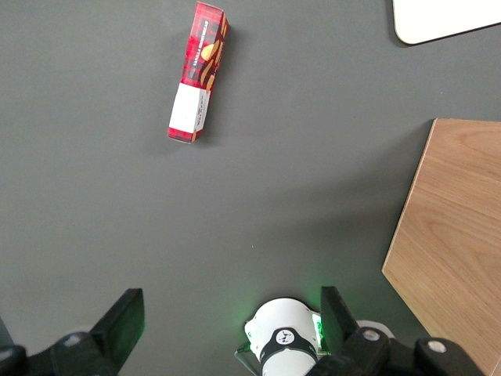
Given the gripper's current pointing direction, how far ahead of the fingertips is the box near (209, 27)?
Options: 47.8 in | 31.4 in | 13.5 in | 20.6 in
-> 13.5 in
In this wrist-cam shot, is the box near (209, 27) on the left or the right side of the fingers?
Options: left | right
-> left
